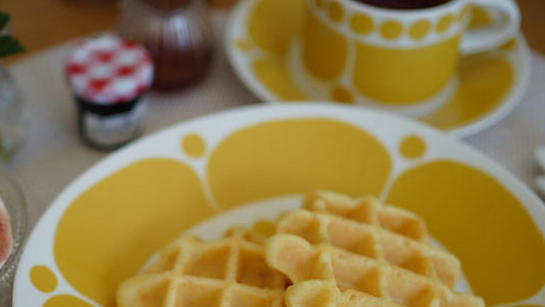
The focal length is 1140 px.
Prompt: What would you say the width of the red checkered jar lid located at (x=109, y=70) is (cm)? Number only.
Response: 4.5

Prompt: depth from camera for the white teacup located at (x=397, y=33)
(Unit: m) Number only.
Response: 0.582

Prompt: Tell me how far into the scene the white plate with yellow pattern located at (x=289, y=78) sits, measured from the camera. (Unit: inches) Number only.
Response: 25.1

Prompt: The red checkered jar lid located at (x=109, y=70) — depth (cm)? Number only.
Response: 58.7

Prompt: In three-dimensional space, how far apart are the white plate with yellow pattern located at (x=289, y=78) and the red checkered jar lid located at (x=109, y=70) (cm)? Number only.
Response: 10.8

